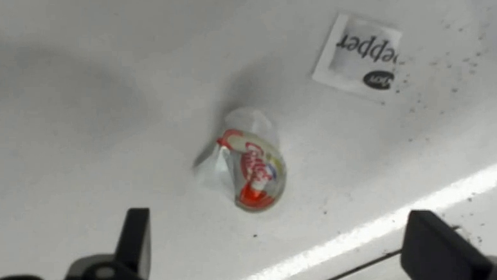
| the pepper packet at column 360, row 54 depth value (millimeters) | 185 |
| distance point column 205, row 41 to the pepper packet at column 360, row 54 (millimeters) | 58 |
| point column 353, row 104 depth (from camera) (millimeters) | 190 |
